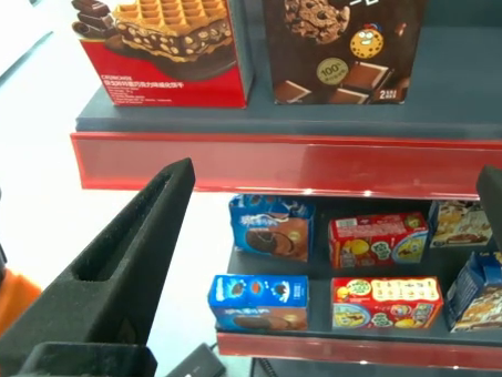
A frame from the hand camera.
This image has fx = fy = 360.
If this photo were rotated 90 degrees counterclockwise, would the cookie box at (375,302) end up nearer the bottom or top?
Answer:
top
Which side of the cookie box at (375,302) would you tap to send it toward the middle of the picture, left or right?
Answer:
right
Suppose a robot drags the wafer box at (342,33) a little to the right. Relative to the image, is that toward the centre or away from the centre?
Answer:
away from the centre
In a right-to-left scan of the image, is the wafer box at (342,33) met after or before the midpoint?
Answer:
before
